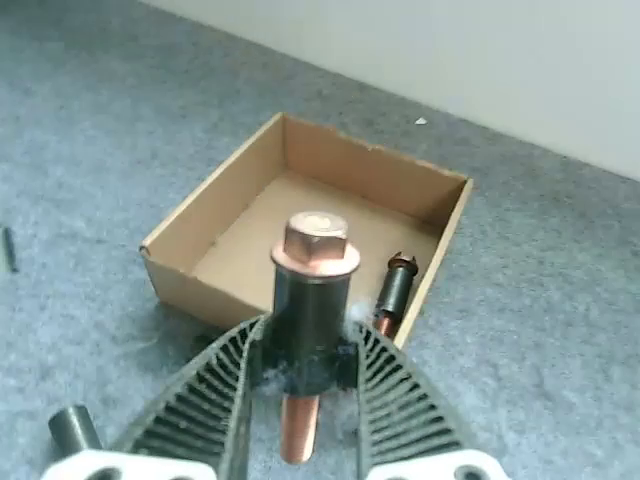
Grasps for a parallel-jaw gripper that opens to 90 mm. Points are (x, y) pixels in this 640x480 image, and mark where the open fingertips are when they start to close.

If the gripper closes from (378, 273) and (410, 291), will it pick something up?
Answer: No

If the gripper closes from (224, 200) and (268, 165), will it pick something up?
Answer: No

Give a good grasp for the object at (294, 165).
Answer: [[399, 300], [432, 319]]

